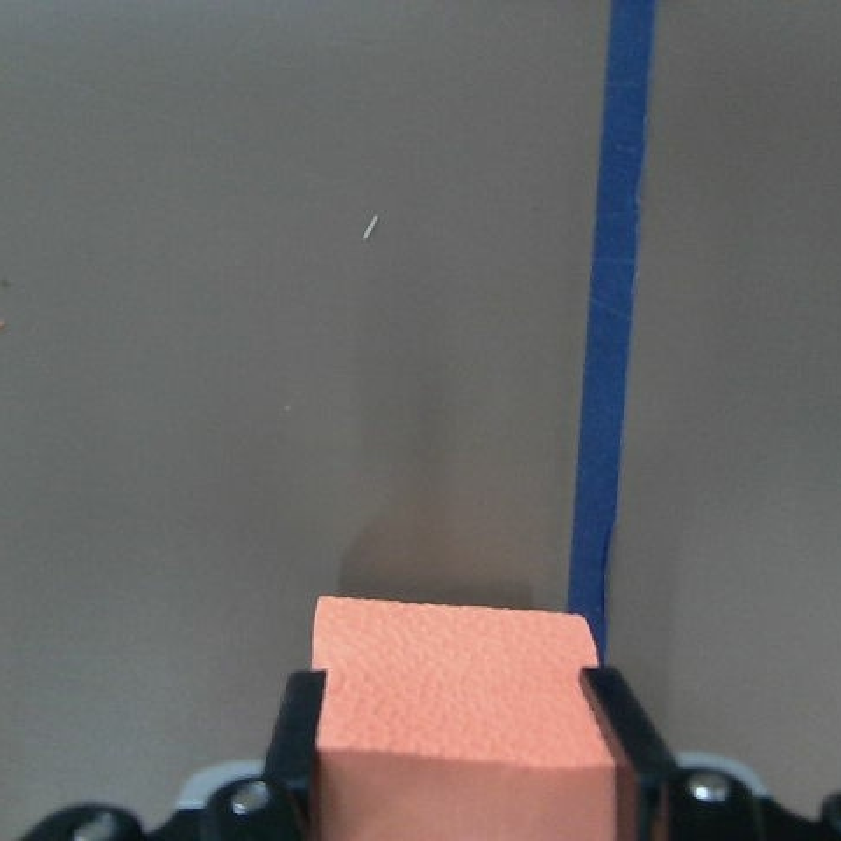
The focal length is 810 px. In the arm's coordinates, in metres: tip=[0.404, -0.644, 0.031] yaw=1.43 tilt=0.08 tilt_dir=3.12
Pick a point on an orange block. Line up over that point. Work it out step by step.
Orange block: pixel (461, 734)
Where the gripper would land: (452, 713)
Gap right in the image ≈ 0.000 m
Gap up in the image ≈ 0.008 m, ignoring height (the point only appears below the landing spot because of the viewpoint)
Image right, in the arm's axes = (cos(yaw), sin(yaw)) = (cos(1.43), sin(1.43)) = (0.140, 0.990)
Image up, in the arm's axes = (-sin(yaw), cos(yaw)) = (-0.990, 0.140)
Move = gap right × image right + gap up × image up = 0.000 × (0.140, 0.990) + 0.008 × (-0.990, 0.140) = (-0.008, 0.001) m
Target = tip + move = (0.404, -0.644) + (-0.008, 0.001) = (0.396, -0.643) m
Length of the move = √((-0.008)² + 0.001²) = 0.008 m
Lined up before moving (within 0.02 m)? 0.008 < 0.02, so yes
